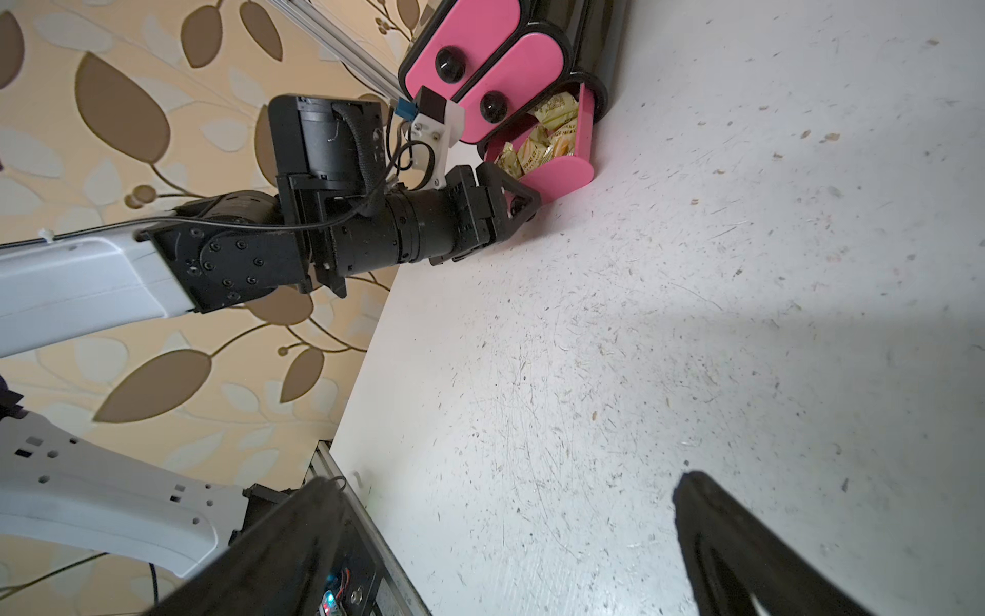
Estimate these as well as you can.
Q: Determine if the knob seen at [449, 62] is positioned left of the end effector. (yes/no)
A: yes
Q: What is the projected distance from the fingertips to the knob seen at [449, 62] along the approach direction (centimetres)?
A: approximately 36.1 cm
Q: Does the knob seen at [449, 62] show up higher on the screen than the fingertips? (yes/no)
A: yes
